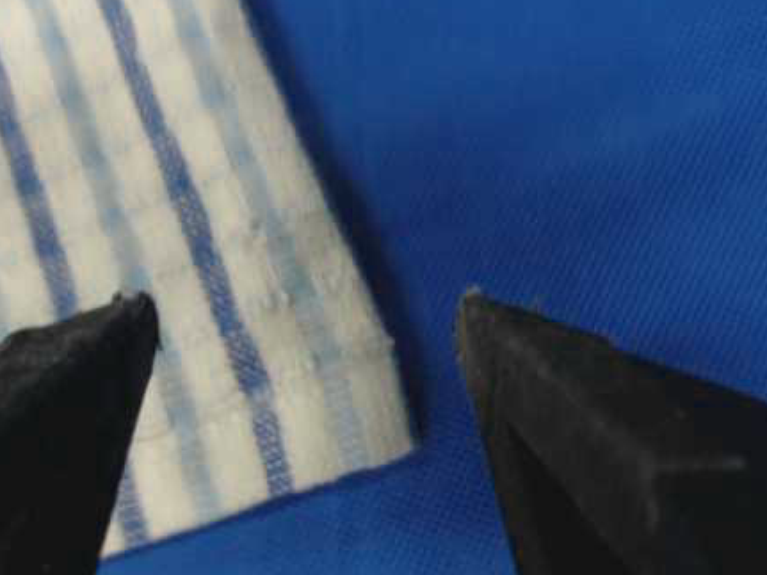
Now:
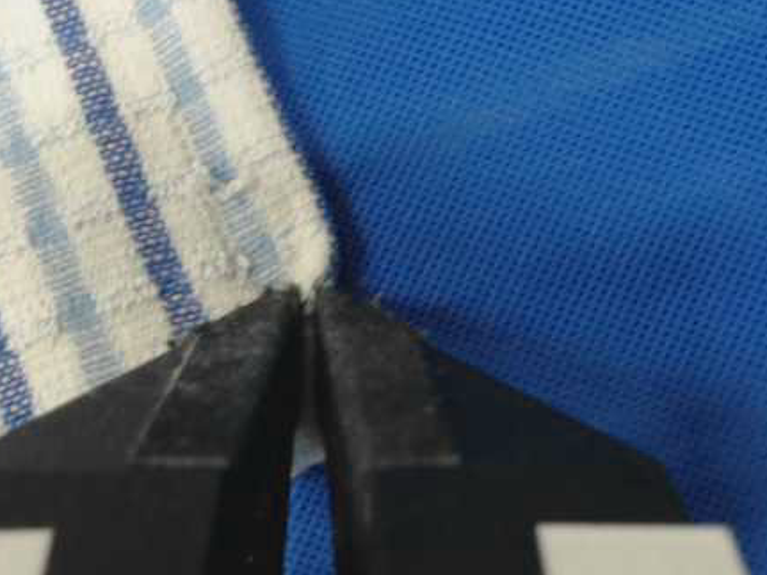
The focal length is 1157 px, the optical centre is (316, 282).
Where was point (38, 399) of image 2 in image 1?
hidden
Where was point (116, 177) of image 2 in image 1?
[184, 232]
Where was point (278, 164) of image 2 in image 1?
[317, 222]
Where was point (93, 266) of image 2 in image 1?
[165, 304]
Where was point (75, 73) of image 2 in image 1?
[151, 150]
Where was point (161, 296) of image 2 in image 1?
[222, 333]
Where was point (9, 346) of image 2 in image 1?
hidden
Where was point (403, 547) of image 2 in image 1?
on the gripper
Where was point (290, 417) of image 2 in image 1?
on the gripper
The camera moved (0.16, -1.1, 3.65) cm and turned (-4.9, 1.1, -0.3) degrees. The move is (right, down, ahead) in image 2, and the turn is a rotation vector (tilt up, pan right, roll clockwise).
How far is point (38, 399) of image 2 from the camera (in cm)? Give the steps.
Match in image 1: hidden, so can't triangulate
Depth by eye ≈ 16.4 cm
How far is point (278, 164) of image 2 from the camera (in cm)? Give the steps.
Match in image 1: (317, 222)
Lens distortion: small
With the camera's turn undone = (317, 222) rotated by (4.9, -1.1, 0.3) degrees = (295, 122)
Shift in y = 122 - 164 = -42 px
Pixels from centre = 122 - 282 = -160 px
Depth = (focal length × move down - pixels from centre × move ahead) / shift = (1157 × (-1.1) - (-160) × 3.65) / (-42) = (-1272.7 - (-584)) / (-42) = -688.7 / (-42) = 16.4 cm
